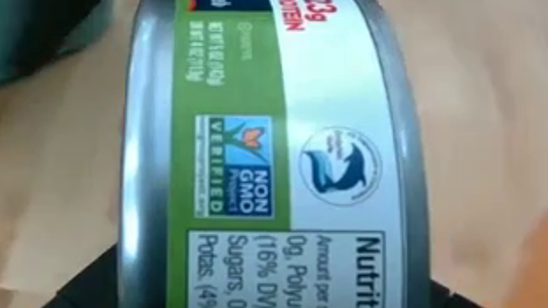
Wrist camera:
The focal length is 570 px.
Question: Tell me the depth offset from point (162, 183) to point (97, 213).
Answer: 23.1 cm.

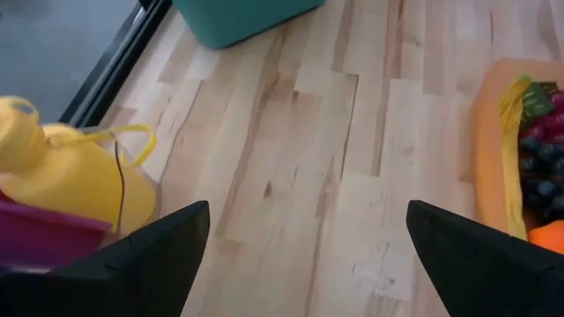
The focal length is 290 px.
Question: Tell me the depth offset from point (244, 113) to point (44, 36).
Answer: 145.4 cm.

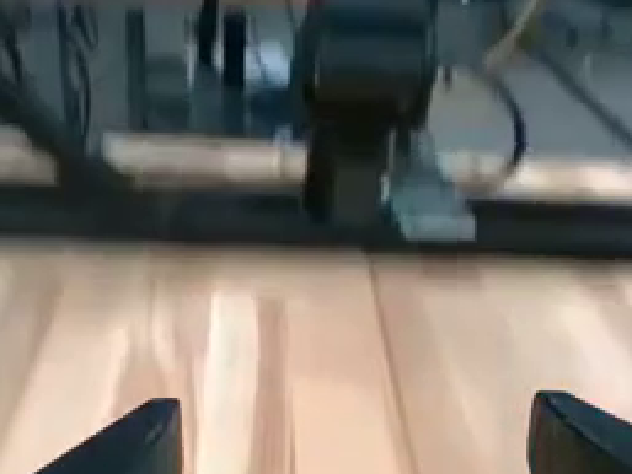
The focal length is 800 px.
Question: Tell me the depth offset from point (87, 254) to point (215, 158).
Answer: 14.8 cm.

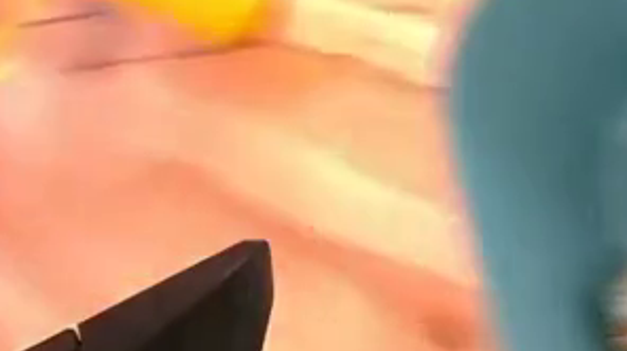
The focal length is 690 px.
Question: Tell me the depth offset from point (380, 337) to point (329, 66).
Answer: 5.8 cm.

